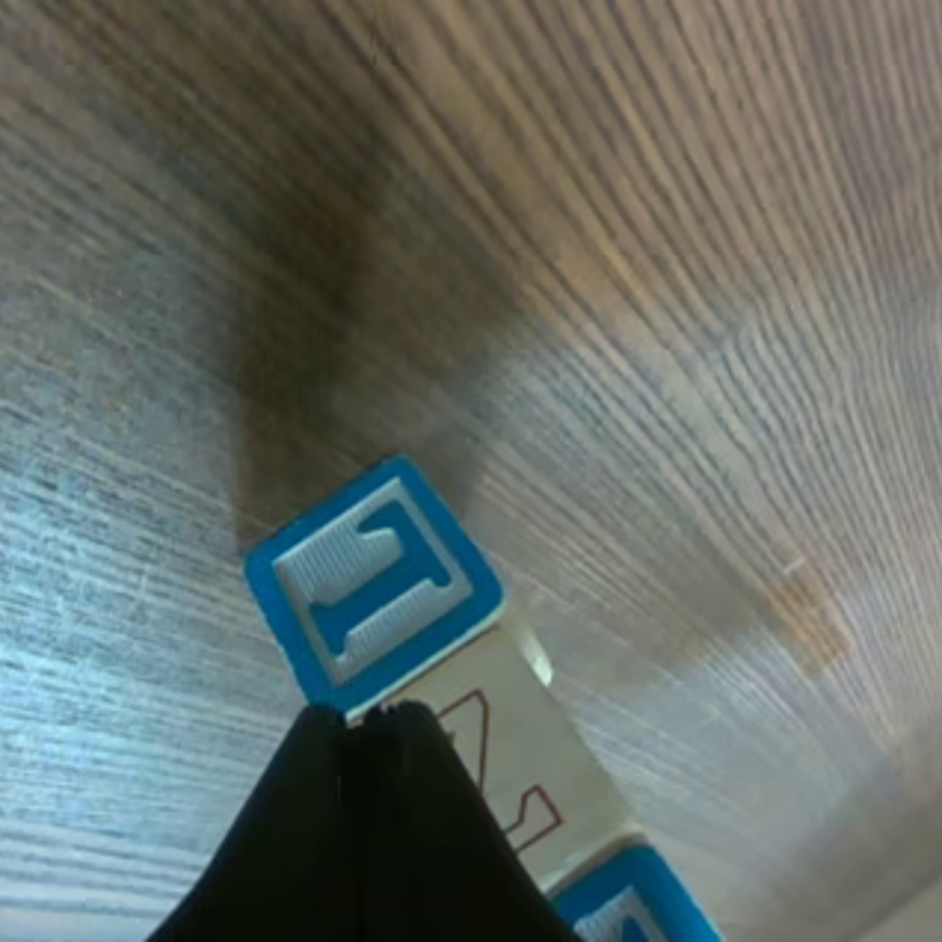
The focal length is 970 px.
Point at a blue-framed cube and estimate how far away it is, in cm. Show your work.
Pixel: (374, 582)
Edge pixels: (283, 645), (458, 528)
Apparent span = √((458 - 283)² + (645 - 528)²) = 211 px
Actual span ≈ 2.8 cm
Distance from the camera = focal length · actual span / apparent span = 970 · 2.8 / 211 = 12.9 cm
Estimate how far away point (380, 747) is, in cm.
8.4
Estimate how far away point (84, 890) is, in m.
0.18
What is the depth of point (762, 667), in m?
0.28
